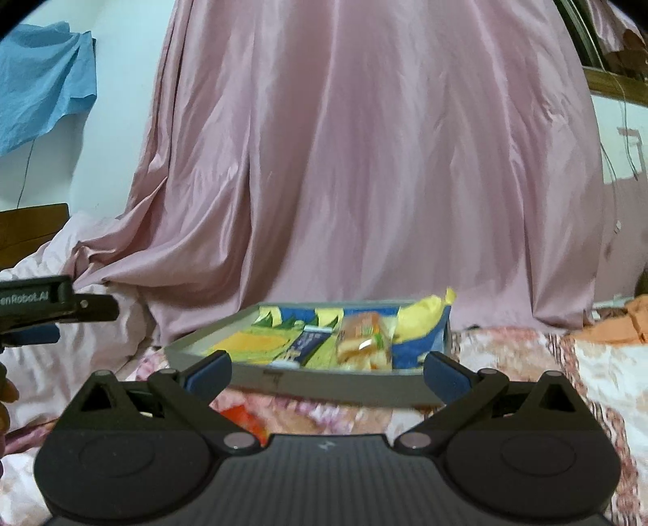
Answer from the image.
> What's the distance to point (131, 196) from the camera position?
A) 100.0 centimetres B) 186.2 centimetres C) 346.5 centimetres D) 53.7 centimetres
D
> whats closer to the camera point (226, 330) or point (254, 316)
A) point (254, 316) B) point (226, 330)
B
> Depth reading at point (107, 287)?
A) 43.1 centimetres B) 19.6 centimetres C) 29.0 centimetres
A
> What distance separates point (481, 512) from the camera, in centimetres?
3.3 centimetres
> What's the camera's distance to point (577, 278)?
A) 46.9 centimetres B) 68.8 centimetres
A
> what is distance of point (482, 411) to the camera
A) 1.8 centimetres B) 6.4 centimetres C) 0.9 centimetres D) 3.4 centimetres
B
